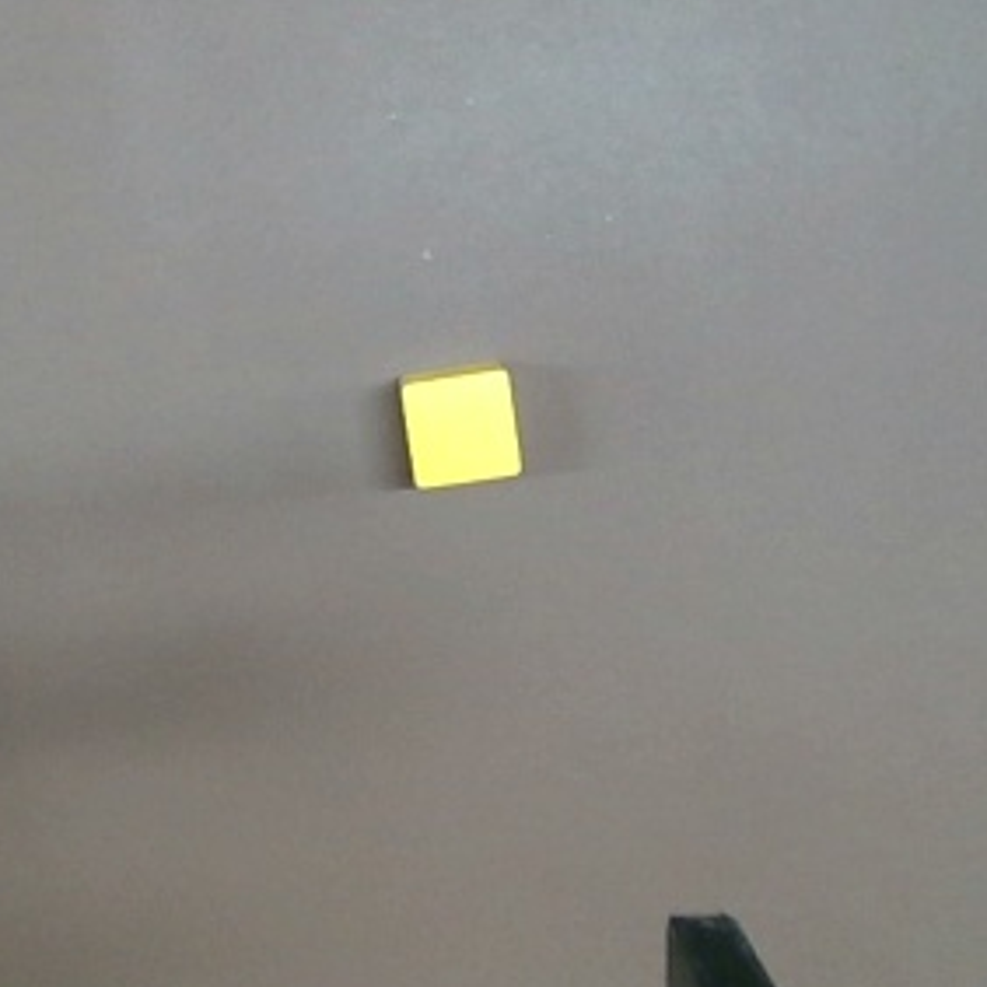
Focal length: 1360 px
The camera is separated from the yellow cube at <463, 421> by 25.1 inches.
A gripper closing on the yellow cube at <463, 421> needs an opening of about 2.1 inches.
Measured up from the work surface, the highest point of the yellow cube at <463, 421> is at 1.4 inches.
